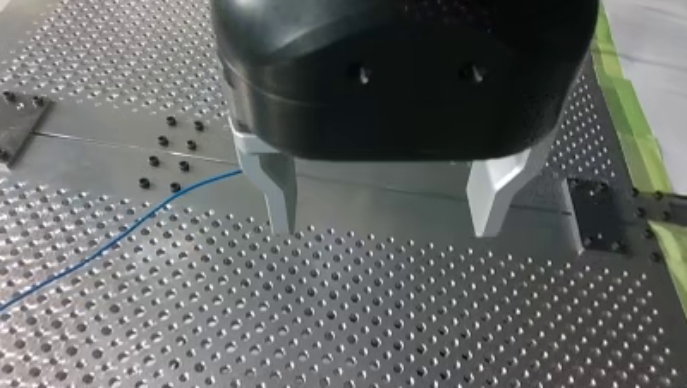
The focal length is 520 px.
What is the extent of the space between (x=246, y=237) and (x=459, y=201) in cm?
22.7

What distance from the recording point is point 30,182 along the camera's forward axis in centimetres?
50.2

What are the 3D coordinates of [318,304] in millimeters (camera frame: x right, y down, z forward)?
(-22, 99, 464)

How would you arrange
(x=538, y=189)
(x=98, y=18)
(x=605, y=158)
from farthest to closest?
(x=98, y=18) > (x=605, y=158) > (x=538, y=189)

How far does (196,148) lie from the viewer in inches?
21.92

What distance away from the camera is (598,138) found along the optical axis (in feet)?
2.142

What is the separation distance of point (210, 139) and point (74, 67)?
0.636ft

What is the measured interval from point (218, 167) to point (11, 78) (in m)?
0.265

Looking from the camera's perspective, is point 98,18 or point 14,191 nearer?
point 14,191

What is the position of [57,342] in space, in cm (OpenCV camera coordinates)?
(-22.5, 11.7, 41.1)

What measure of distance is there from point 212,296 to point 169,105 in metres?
0.249

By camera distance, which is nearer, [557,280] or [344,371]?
[344,371]

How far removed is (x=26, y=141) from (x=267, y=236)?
26.7 centimetres

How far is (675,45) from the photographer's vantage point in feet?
2.734

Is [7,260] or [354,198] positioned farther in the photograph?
[354,198]

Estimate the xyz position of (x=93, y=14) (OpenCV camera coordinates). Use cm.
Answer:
(-32.0, -23.0, 67.8)

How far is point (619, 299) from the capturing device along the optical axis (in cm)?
50.5

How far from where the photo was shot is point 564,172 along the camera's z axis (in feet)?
1.991

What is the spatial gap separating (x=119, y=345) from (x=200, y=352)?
6.3 centimetres

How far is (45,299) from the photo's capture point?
43.4 centimetres

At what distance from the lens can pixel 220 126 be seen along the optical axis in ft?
1.911

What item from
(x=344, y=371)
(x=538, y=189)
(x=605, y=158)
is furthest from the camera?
(x=605, y=158)

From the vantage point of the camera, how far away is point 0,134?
527 millimetres
